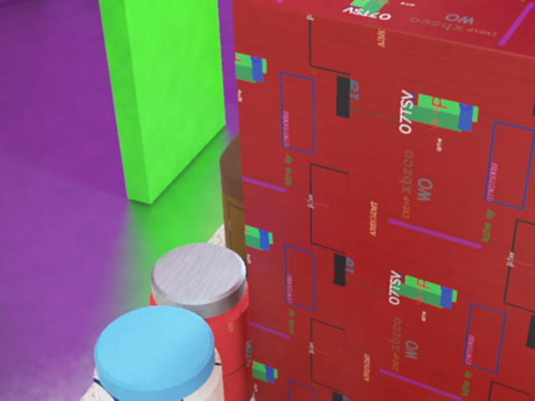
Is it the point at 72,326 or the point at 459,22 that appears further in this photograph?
the point at 72,326

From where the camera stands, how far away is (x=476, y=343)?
18.11 inches

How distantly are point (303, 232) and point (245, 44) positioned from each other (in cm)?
10.4

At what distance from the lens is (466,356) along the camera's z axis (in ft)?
1.534

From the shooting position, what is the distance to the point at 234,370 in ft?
1.850

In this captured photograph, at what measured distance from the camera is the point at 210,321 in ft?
1.762

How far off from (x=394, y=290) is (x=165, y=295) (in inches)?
5.49

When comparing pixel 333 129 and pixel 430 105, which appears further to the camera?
pixel 333 129

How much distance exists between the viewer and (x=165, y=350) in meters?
0.481

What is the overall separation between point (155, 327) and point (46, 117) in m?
1.831

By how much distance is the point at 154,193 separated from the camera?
6.345ft

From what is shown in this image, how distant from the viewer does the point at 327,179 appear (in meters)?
0.451

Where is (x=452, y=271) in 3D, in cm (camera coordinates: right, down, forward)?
(8.8, 3.4, 44.3)

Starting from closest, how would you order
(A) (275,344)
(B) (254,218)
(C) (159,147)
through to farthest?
(B) (254,218)
(A) (275,344)
(C) (159,147)

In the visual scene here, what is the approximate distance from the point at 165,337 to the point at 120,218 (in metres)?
1.430

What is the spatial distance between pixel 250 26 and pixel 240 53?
16 mm

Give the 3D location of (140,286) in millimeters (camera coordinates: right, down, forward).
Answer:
(-235, 161, 1721)

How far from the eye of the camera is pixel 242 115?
1.496ft

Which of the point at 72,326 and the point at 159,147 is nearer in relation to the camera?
the point at 72,326

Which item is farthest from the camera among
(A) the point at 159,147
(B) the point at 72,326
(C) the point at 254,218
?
(A) the point at 159,147

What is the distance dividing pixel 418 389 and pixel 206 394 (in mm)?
114

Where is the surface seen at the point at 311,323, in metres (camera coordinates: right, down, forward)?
(0.024, 0.068, 0.512)

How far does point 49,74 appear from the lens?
242.4cm
